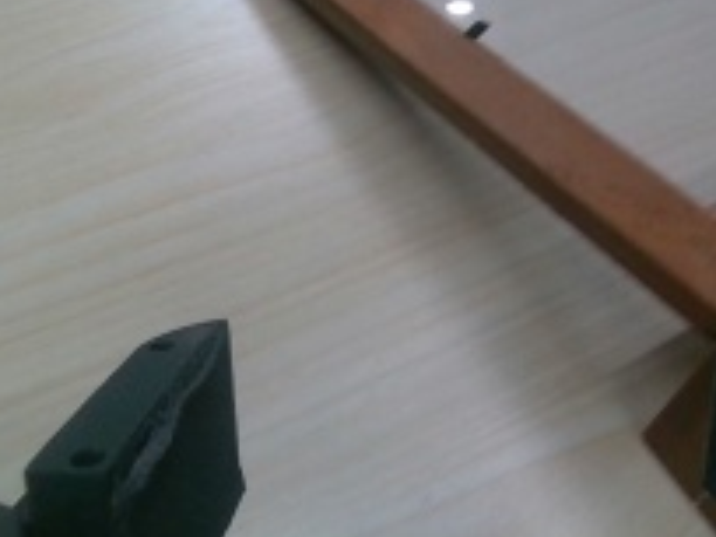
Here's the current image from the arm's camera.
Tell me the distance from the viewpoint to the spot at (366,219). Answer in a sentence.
The spot at (366,219) is at a depth of 7.8 inches.
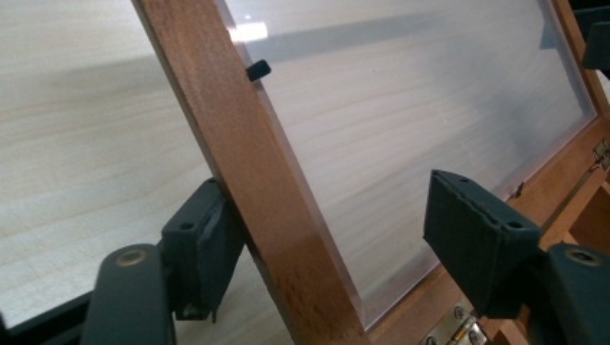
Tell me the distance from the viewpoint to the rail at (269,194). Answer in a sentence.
The rail at (269,194) is at a depth of 3.1 inches.
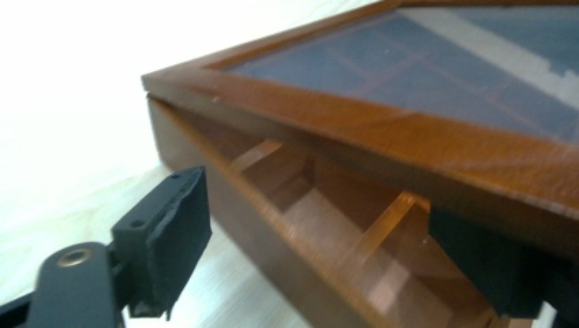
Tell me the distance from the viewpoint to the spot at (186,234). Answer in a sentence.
The spot at (186,234) is at a depth of 3.0 inches.
